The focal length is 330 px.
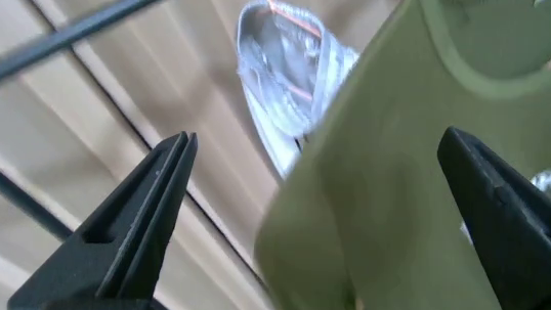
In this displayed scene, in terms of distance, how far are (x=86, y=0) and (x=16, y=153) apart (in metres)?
0.354

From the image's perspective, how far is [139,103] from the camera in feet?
2.200

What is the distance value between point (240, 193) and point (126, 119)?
0.367 meters

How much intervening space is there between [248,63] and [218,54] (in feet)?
0.673

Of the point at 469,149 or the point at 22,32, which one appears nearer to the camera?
the point at 469,149

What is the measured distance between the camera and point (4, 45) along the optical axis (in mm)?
462

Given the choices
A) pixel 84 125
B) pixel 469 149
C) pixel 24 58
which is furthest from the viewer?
pixel 84 125

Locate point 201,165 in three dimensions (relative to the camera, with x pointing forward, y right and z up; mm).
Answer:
(818, -181, -24)

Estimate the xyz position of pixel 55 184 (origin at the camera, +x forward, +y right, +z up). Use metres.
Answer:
(0.707, -0.457, -0.062)

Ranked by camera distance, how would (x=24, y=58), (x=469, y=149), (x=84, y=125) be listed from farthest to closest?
1. (x=84, y=125)
2. (x=24, y=58)
3. (x=469, y=149)

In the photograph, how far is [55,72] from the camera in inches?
23.86

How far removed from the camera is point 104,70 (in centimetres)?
61.4

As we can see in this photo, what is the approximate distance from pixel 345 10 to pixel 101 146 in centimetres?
57.8

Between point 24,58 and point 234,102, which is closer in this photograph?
point 24,58

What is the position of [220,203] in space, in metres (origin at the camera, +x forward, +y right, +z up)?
(0.897, -0.147, -0.128)

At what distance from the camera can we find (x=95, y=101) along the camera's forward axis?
644 millimetres

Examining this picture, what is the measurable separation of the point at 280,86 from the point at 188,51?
0.242 meters

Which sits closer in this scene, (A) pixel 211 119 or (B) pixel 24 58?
(B) pixel 24 58

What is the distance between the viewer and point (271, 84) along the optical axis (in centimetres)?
52.4

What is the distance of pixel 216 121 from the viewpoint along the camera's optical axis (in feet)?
2.524

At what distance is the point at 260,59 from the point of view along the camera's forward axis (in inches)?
20.16

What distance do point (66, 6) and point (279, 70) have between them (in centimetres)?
31.0

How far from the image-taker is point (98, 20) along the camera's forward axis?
374 millimetres
